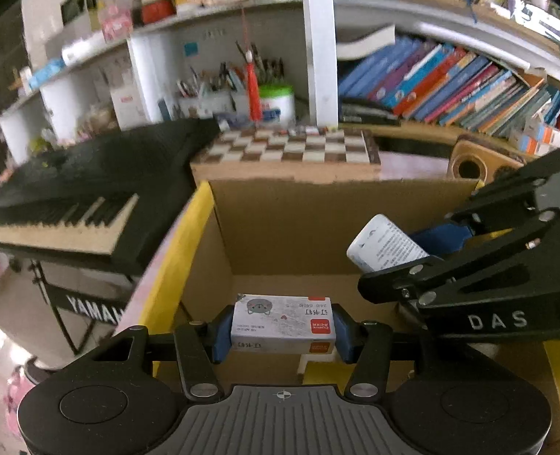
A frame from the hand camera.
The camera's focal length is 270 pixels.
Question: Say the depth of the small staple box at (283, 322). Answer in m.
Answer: 0.124 m

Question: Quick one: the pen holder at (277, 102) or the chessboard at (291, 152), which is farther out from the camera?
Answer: the pen holder

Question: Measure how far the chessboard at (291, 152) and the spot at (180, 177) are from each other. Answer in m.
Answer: 0.177 m

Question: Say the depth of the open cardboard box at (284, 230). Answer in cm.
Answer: 23.7 cm

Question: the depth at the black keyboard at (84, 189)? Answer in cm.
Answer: 43.5 cm

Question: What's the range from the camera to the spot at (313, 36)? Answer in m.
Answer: 0.365 m

